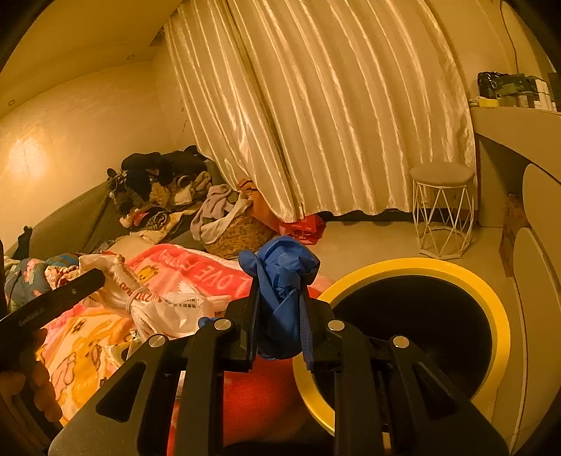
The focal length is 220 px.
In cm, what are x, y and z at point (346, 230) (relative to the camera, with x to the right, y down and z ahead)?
(47.9, 0.5, 150.4)

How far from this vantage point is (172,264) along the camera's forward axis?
60.0 cm

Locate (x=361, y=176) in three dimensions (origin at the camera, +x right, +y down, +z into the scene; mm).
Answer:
(514, -335, 1263)

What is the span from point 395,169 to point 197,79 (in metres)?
1.83

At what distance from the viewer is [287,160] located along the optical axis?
1.47m

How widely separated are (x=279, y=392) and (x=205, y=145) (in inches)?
81.37

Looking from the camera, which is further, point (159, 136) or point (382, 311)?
point (159, 136)

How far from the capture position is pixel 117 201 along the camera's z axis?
148.9cm

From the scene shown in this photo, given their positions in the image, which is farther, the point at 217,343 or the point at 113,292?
the point at 113,292

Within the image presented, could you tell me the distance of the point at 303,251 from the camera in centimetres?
12.4

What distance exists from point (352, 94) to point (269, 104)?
577 mm

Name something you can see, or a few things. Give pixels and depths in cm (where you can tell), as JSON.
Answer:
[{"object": "crumpled blue glove", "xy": [281, 277], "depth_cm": 11.0}, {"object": "white printed plastic bag", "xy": [168, 312], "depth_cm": 14.3}, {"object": "yellow-rimmed bin", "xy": [491, 309]}]

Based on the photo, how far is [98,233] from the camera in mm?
1603

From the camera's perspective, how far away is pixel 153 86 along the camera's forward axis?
2.11 metres

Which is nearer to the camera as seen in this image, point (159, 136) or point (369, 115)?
point (369, 115)

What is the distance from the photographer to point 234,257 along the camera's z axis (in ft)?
5.34

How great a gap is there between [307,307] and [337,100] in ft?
4.30

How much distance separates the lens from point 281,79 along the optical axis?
118.4 centimetres
